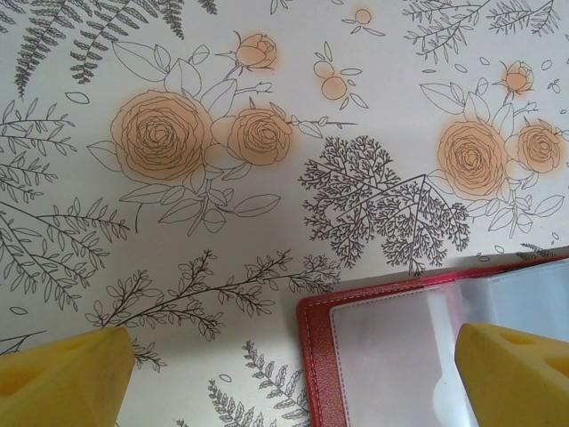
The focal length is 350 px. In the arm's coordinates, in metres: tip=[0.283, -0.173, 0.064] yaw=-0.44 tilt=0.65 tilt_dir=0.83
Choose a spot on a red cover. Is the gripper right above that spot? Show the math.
Red cover: pixel (313, 310)
Where the gripper would land: (266, 318)
Offset right in the image ≈ 0.018 m
Offset up in the image ≈ 0.003 m
Image right, in the arm's axes = (cos(yaw), sin(yaw)) = (cos(-0.44), sin(-0.44)) = (0.905, -0.426)
Image up, in the arm's axes = (-sin(yaw), cos(yaw)) = (0.426, 0.905)
Move = offset right × image right + offset up × image up = 0.018 × (0.905, -0.426) + 0.003 × (0.426, 0.905) = (0.018, -0.005) m
Target = tip + move = (0.283, -0.173) + (0.018, -0.005) = (0.301, -0.178) m
Distance to move = √(0.018² + (-0.005)²) = 0.019 m
Lined up (within 0.02 m)? 0.019 < 0.02, so yes
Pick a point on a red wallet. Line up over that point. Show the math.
Red wallet: pixel (326, 382)
Where the gripper would land: (266, 318)
Offset right in the image ≈ 0.023 m
Offset up in the image ≈ -0.026 m
Image right, in the arm's axes = (cos(yaw), sin(yaw)) = (cos(-0.44), sin(-0.44)) = (0.905, -0.426)
Image up, in the arm's axes = (-sin(yaw), cos(yaw)) = (0.426, 0.905)
Move = offset right × image right + offset up × image up = 0.023 × (0.905, -0.426) + (-0.026) × (0.426, 0.905) = (0.010, -0.033) m
Target = tip + move = (0.283, -0.173) + (0.010, -0.033) = (0.293, -0.206) m
Distance to move = √(0.010² + (-0.033)²) = 0.034 m
Lined up before moving (within 0.02 m)? 0.034 ≥ 0.02, so no
